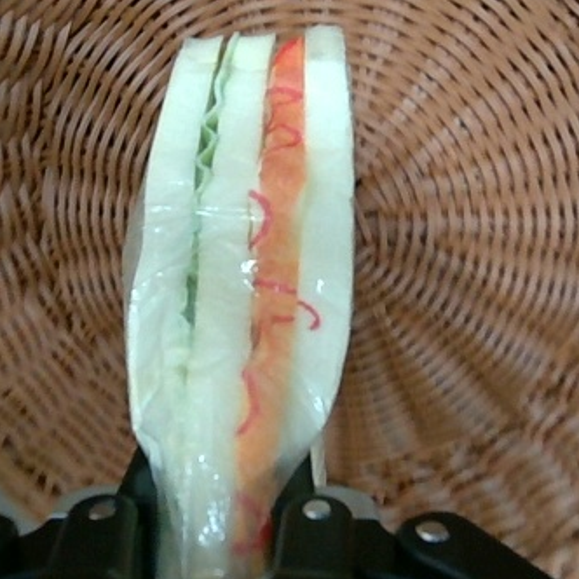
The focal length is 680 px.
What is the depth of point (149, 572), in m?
0.129
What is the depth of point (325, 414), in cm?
13.8
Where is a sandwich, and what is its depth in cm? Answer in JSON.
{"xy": [243, 320], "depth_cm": 14.0}
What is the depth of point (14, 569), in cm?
10.9
